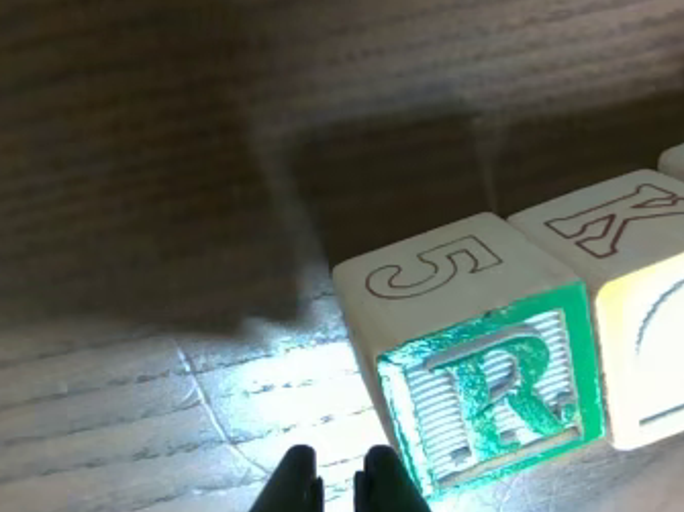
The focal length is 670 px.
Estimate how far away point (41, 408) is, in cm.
11.0
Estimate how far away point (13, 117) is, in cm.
9.4
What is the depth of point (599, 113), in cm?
11.1
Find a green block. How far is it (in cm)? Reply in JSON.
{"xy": [489, 382], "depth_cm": 8.9}
